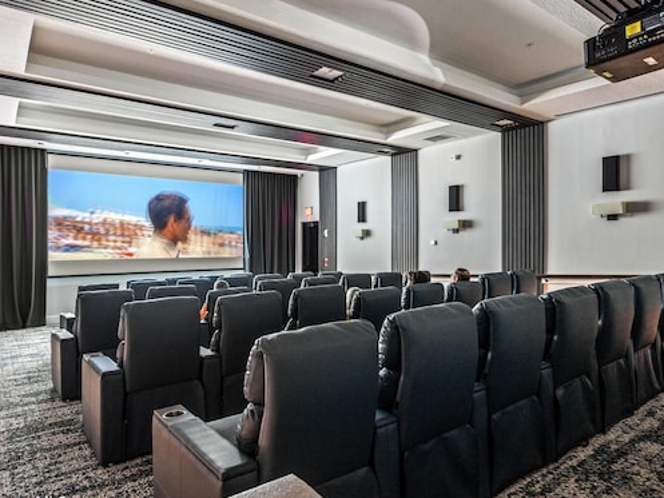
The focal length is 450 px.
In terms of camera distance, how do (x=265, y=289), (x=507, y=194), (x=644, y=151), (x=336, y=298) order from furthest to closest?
(x=507, y=194) → (x=644, y=151) → (x=265, y=289) → (x=336, y=298)

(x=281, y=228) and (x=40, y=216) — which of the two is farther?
(x=281, y=228)

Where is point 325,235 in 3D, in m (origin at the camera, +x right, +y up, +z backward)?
(-0.18, 0.34, -11.47)

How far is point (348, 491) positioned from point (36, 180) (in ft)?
28.0

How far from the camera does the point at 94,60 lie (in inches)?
195

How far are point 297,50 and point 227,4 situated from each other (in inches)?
34.8

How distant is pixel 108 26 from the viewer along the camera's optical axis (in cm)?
369

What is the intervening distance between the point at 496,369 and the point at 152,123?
7127 millimetres

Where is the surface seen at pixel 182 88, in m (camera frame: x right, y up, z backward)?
(-1.97, 2.10, -5.77)

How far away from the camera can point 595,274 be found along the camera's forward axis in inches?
262

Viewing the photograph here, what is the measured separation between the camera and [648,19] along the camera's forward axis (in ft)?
9.34

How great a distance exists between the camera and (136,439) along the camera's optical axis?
9.01 feet

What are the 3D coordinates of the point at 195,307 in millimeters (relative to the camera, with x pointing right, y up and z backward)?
(-908, -391, -2945)

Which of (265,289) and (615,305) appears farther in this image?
(265,289)

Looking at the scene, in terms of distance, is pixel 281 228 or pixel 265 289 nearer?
pixel 265 289

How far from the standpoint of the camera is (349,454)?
1.73m

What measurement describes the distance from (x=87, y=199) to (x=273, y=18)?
6.39 m

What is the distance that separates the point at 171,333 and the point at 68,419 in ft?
4.53

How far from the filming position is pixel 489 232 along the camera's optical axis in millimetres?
7989

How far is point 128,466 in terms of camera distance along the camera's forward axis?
8.66 ft

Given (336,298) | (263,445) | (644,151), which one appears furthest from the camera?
(644,151)

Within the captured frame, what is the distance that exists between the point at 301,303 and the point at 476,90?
3882 mm

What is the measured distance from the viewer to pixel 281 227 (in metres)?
11.9
